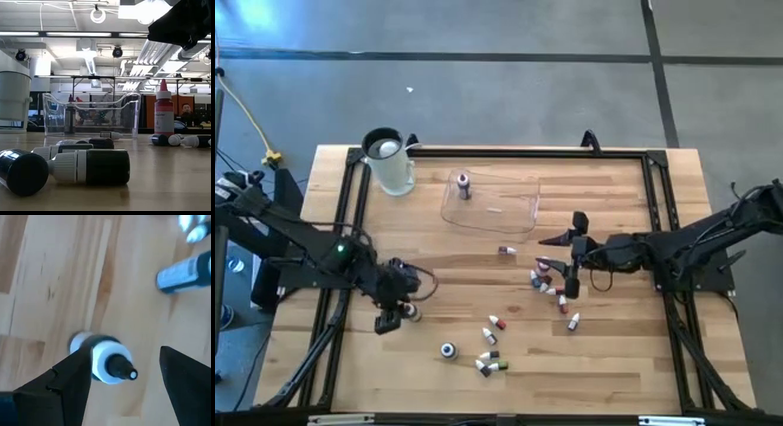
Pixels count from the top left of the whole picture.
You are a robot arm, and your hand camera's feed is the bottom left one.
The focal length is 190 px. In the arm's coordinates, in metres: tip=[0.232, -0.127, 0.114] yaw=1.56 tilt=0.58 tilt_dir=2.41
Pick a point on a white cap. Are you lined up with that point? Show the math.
White cap: at (101, 364)
Where the gripper would land: (117, 352)
Offset right in the picture ≈ -0.010 m
Offset up in the picture ≈ -0.007 m
Picture right, in the arm's axes = (cos(yaw), sin(yaw)) = (cos(1.56), sin(1.56)) = (0.011, 1.000)
Picture up, in the arm's axes = (-sin(yaw), cos(yaw)) = (-1.000, 0.011)
Move = offset right × picture right + offset up × picture up = -0.010 × (0.011, 1.000) + (-0.007) × (-1.000, 0.011) = (0.007, -0.010) m
New position = tip + move = (0.232, -0.127) + (0.007, -0.010) = (0.239, -0.137) m
Distance to move = √(0.007² + (-0.010)²) = 0.012 m
Lined up (within 0.02 m)? 0.012 < 0.02, so yes
